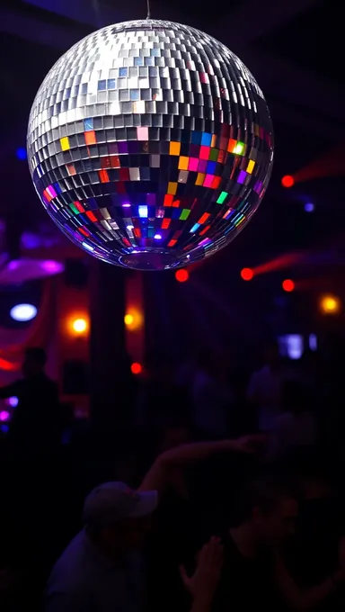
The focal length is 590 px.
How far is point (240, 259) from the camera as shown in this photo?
660 centimetres

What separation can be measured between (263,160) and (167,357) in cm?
588

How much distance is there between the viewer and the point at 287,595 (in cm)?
213

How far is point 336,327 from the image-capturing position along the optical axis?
817cm

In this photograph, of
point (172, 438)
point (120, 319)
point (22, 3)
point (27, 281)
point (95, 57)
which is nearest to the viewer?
point (95, 57)

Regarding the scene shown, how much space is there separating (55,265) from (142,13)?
9.92 ft

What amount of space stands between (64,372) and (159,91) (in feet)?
12.0

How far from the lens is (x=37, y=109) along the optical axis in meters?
0.80

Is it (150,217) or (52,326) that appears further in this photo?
(52,326)

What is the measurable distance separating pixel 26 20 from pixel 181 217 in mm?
1926

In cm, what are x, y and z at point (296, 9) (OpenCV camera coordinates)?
(48, -114, 227)

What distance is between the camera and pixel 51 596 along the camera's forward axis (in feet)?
6.20

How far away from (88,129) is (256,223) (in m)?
5.10

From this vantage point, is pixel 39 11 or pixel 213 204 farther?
pixel 39 11

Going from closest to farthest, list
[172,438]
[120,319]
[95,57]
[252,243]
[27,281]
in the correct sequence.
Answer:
[95,57]
[172,438]
[120,319]
[27,281]
[252,243]

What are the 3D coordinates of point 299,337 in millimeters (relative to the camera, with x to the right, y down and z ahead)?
(1622, 407, 7527)

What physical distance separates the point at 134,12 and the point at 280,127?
5.59 feet

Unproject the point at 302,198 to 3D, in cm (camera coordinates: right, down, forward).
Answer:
(121, -100, 552)

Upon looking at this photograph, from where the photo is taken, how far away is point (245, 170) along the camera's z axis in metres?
0.77

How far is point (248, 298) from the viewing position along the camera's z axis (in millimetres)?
7449

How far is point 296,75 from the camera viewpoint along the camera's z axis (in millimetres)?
2918

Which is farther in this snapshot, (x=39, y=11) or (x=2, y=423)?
(x=2, y=423)

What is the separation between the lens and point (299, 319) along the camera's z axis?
26.1 feet
